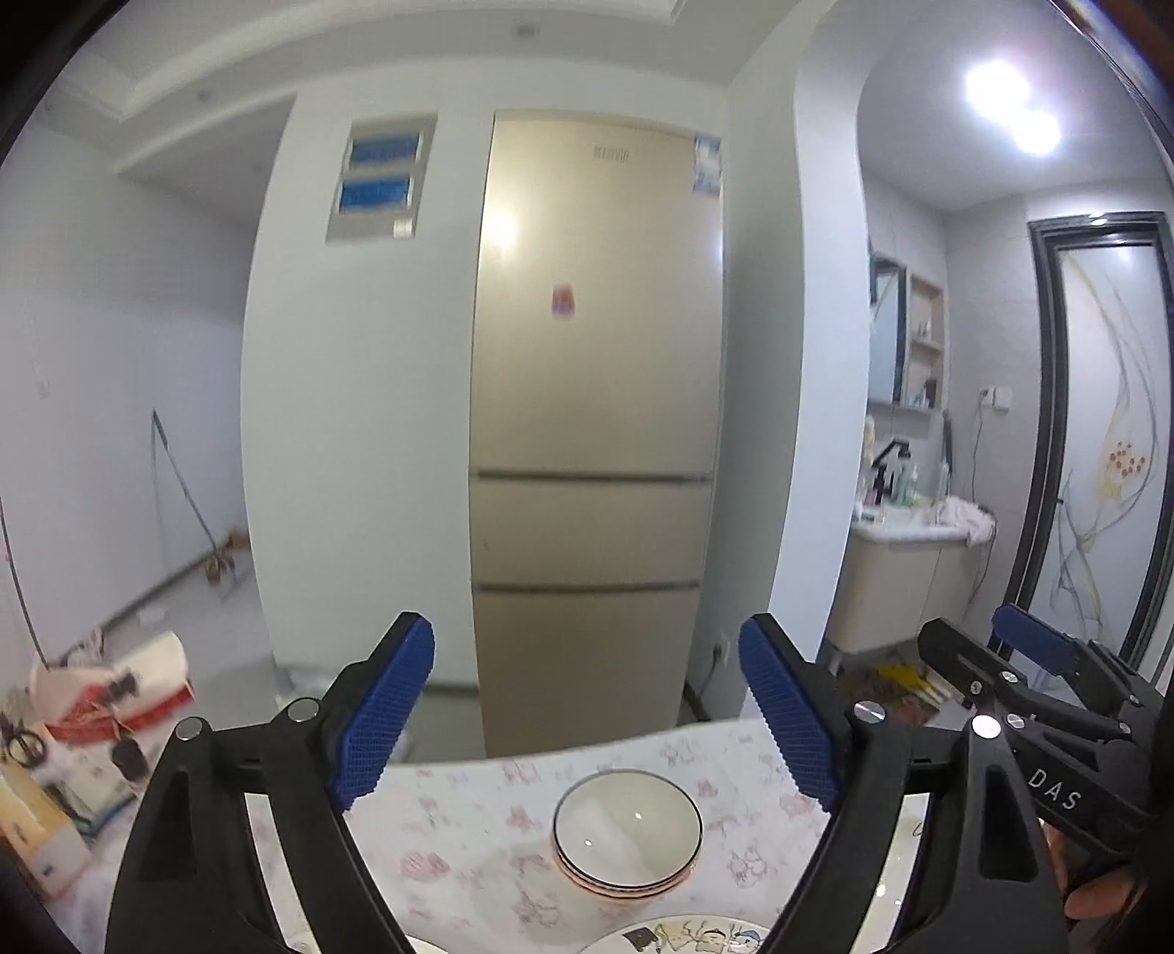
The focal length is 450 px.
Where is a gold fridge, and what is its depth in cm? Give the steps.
Location: (595, 412)
Opposite edges: (469, 433), (717, 440)
Size in the image = √((717 - 469)² + (440 - 433)²) = 248 px
Real size ≈ 51.1 cm
Depth = focal length · real size / size in the image = 450 · 51.1 / 248 = 92.7 cm
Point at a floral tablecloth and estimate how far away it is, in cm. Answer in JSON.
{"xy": [470, 845], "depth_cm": 31.8}
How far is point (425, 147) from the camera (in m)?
1.101
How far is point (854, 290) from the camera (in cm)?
96.3
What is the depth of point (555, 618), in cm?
96.3
